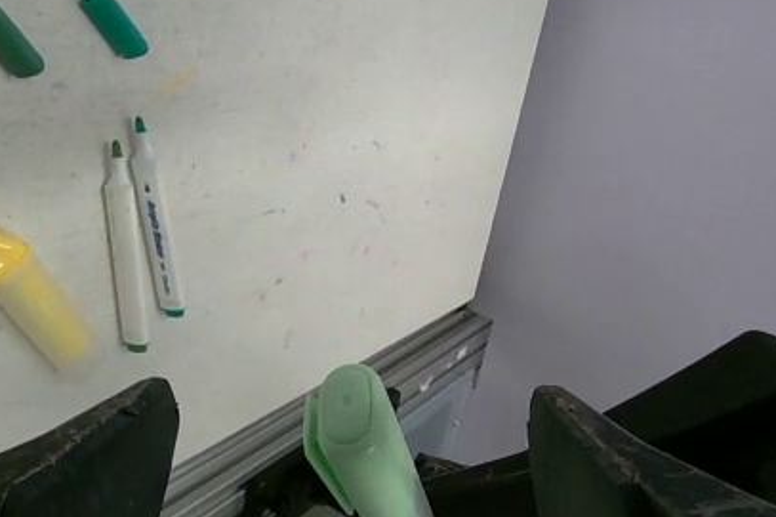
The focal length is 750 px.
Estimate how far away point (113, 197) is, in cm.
33.7
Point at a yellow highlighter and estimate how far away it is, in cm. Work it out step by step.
Pixel: (14, 277)
Edge pixels: (5, 309), (47, 273)
Span in the image = sqrt((47 - 5)^2 + (309 - 273)^2) = 55 px
True span: about 2.3 cm
Distance from the camera = focal length * true span / span in the image = 750 * 2.3 / 55 = 31.4 cm
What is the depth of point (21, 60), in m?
0.273
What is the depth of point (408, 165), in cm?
56.6
